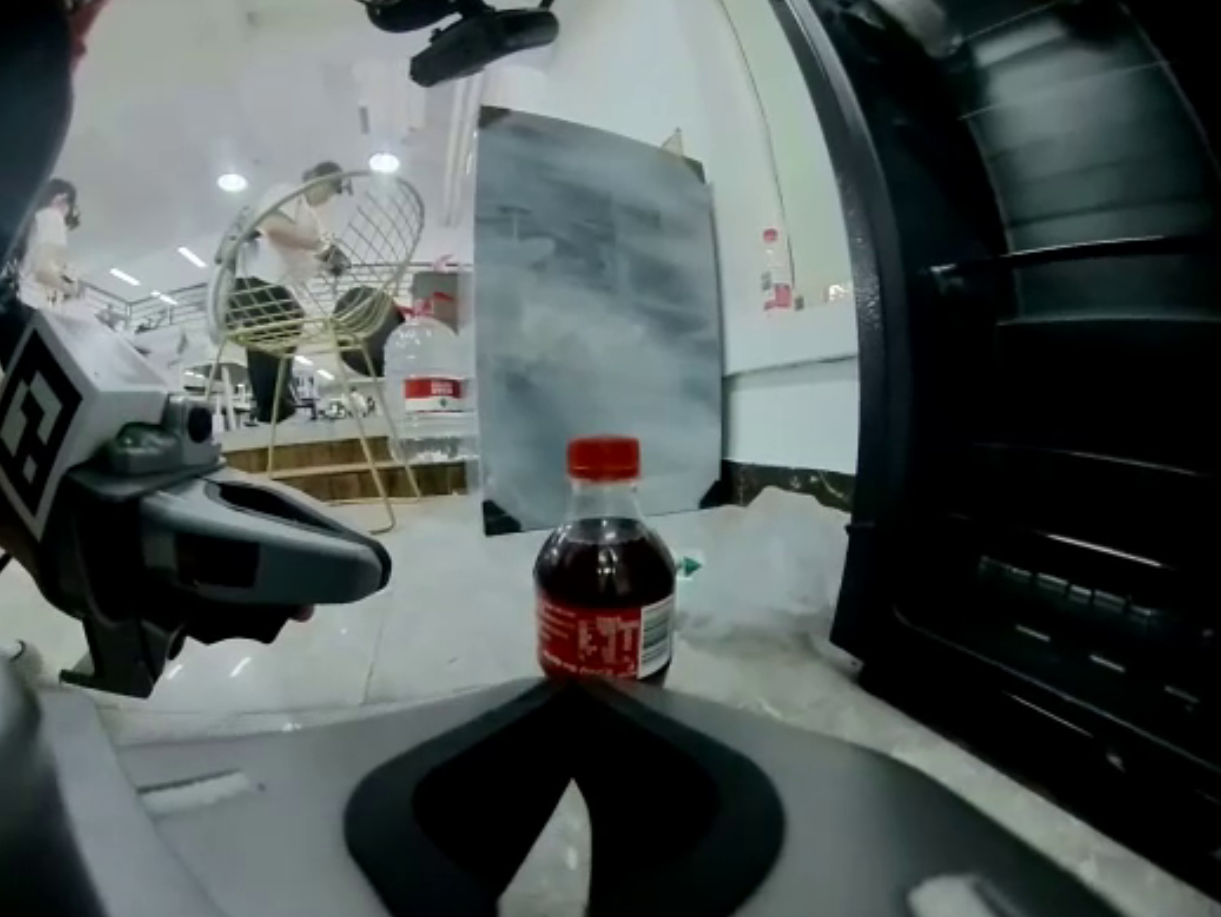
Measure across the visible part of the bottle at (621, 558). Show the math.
Physical size ≈ 5.5 cm
Edge pixels: (536, 558), (672, 558)
Apparent size = 672 − 536 = 136 px
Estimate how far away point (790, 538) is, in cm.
21.5
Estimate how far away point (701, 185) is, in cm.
65.9
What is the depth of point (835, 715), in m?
0.175
